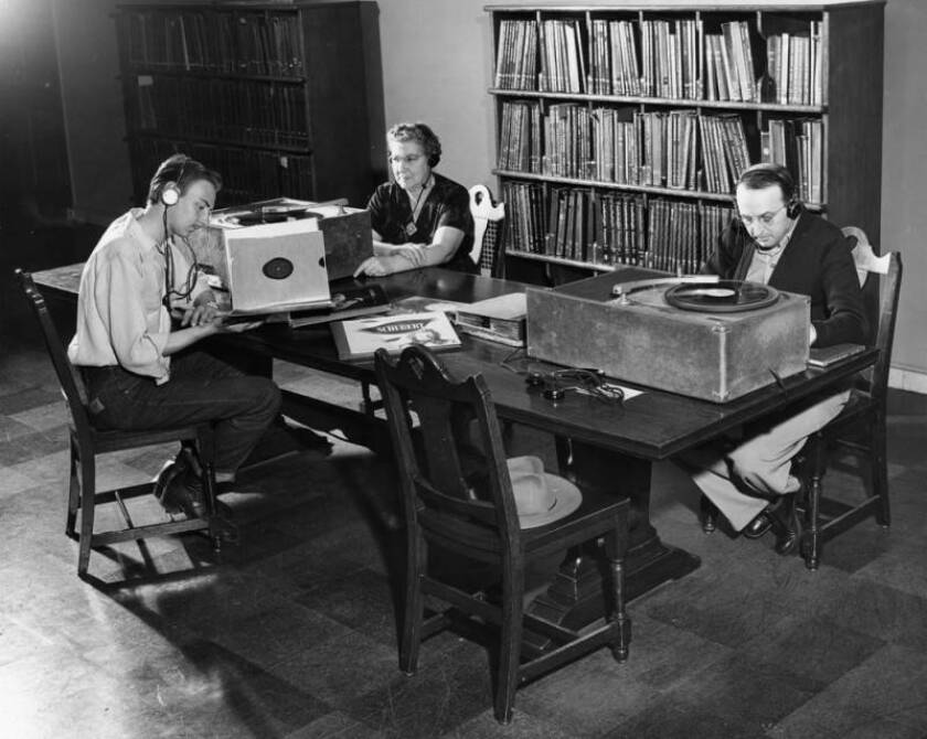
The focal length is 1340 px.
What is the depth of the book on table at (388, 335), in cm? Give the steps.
Endpoints: (334, 343), (455, 328)
True span: about 33.1 cm
Apparent span = sqrt((455 - 334)^2 + (343 - 328)^2) = 122 px
Depth = focal length * true span / apparent span = 1340 * 33.1 / 122 = 363.6 cm
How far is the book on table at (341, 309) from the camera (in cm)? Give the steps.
Endpoints: (288, 316), (389, 298)
True span: about 30.1 cm
Apparent span = sqrt((389 - 288)^2 + (316 - 298)^2) = 103 px
Depth = focal length * true span / apparent span = 1340 * 30.1 / 103 = 391.6 cm
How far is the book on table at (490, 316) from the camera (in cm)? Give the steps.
Endpoints: (454, 319), (526, 319)
True span: about 19.3 cm
Apparent span = 526 - 454 = 72 px
Depth = focal length * true span / apparent span = 1340 * 19.3 / 72 = 359.2 cm
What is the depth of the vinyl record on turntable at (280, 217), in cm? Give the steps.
Endpoints: (233, 223), (316, 213)
True span: about 27.2 cm
Apparent span = sqrt((316 - 233)^2 + (223 - 213)^2) = 84 px
Depth = focal length * true span / apparent span = 1340 * 27.2 / 84 = 433.9 cm
